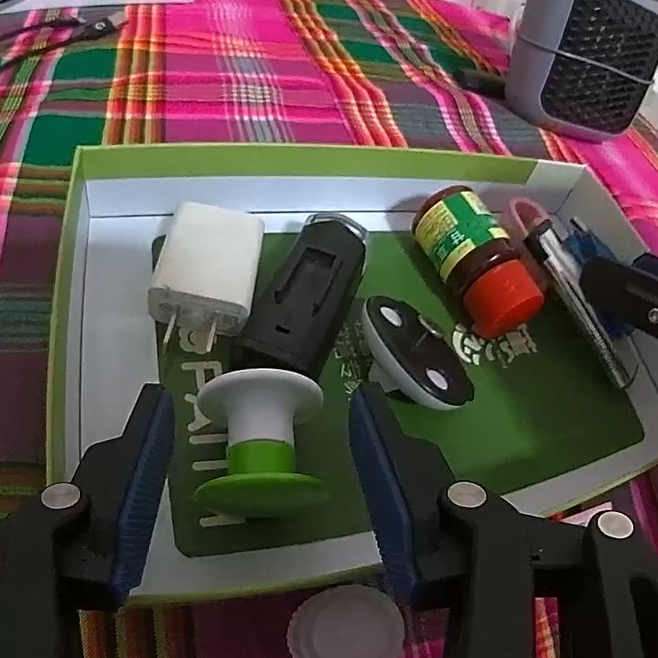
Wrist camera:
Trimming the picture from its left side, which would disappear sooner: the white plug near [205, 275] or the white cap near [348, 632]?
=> the white plug
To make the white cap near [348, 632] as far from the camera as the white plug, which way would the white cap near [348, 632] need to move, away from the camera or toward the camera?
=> away from the camera
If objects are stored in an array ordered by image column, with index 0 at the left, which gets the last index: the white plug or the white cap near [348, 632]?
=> the white cap
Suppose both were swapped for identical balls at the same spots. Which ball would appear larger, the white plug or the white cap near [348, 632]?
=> the white cap
